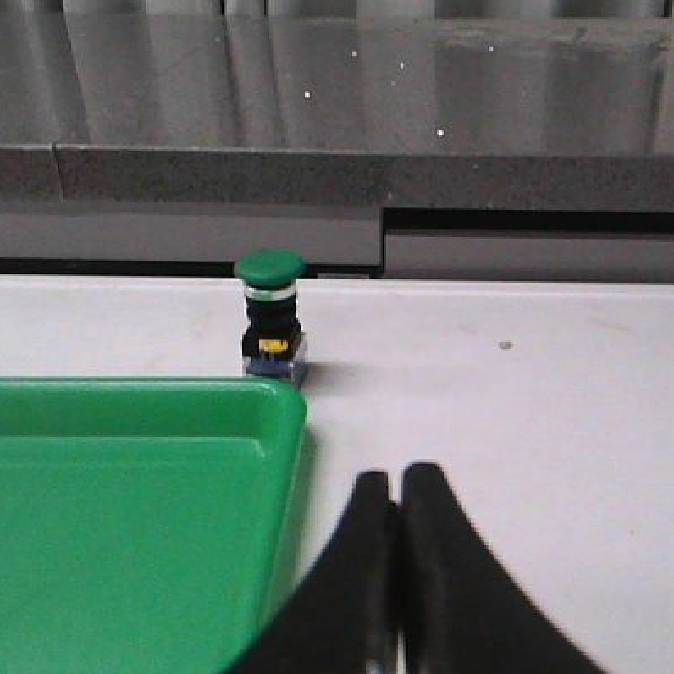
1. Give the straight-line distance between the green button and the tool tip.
~342mm
